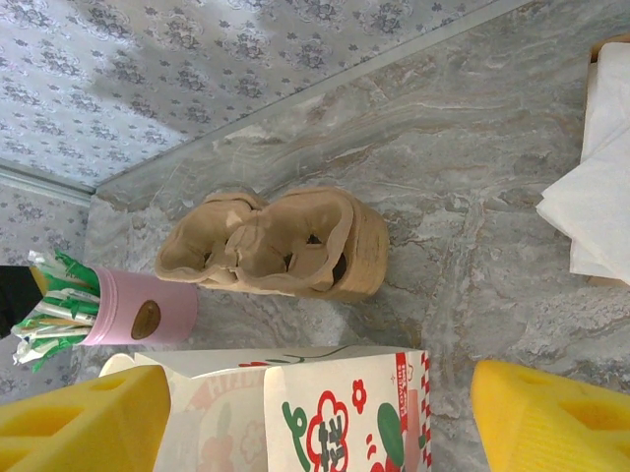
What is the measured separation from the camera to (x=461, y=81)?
0.450 meters

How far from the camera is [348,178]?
0.505 metres

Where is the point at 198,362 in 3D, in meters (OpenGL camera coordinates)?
(-0.072, -0.077, -0.234)

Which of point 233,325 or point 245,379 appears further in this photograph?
point 233,325

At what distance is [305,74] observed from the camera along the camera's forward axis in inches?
22.72

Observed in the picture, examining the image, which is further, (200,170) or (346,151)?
(200,170)

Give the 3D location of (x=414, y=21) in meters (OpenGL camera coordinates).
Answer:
(0.127, 0.278, -0.491)

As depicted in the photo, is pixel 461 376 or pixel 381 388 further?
pixel 461 376

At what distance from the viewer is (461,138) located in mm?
435

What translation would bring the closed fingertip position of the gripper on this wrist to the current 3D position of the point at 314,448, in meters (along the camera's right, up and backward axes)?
(-0.002, -0.078, -0.111)

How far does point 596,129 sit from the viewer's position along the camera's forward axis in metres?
0.315

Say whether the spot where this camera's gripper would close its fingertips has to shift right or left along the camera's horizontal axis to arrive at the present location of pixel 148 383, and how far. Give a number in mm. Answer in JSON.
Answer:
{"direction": "left", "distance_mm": 38}

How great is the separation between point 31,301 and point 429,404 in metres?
0.413

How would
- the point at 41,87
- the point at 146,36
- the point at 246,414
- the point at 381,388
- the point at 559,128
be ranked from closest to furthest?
the point at 381,388, the point at 246,414, the point at 559,128, the point at 146,36, the point at 41,87

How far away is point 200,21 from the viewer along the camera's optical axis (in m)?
0.475

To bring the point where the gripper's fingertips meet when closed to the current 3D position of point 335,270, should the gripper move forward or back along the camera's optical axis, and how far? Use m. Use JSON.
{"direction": "forward", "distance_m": 0.248}

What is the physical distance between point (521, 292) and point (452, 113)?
0.710 feet

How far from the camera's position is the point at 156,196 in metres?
0.734

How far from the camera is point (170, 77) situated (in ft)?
1.860

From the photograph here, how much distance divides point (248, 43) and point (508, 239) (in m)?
0.408

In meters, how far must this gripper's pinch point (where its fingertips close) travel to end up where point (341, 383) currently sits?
0.158

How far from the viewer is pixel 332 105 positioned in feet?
1.797

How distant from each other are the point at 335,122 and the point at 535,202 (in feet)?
0.913

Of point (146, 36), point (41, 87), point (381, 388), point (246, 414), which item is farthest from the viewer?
point (41, 87)

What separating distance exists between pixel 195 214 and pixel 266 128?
236mm

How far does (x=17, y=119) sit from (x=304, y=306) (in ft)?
1.920

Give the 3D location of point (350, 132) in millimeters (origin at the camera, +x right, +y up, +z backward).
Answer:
(47, 141, -520)
